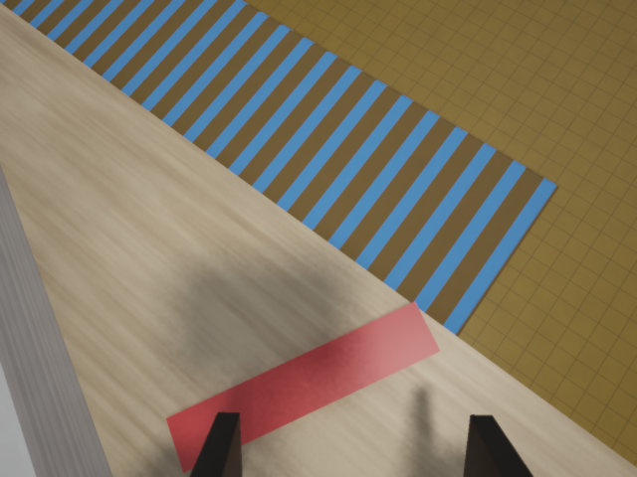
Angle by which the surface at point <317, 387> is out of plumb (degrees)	90
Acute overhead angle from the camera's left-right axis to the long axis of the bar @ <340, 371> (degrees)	24
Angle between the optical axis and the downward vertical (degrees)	16
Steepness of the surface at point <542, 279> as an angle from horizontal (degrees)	0
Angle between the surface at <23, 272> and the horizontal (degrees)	90
